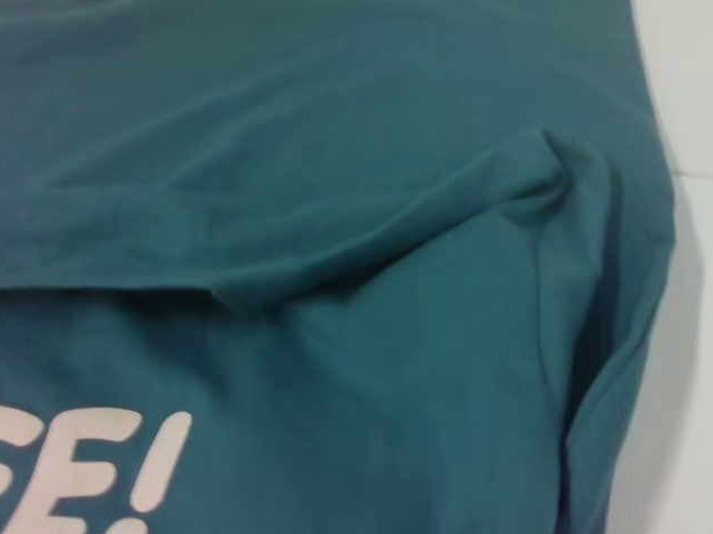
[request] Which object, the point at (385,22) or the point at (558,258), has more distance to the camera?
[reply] point at (385,22)
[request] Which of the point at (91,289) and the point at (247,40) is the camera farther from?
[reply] point at (247,40)
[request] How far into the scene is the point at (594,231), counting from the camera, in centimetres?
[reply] 29.5
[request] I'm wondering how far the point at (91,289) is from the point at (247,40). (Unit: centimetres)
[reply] 20.0
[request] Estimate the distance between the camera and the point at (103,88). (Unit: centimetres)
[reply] 40.9
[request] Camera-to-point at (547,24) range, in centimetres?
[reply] 40.8
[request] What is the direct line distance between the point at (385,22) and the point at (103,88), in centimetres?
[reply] 17.5
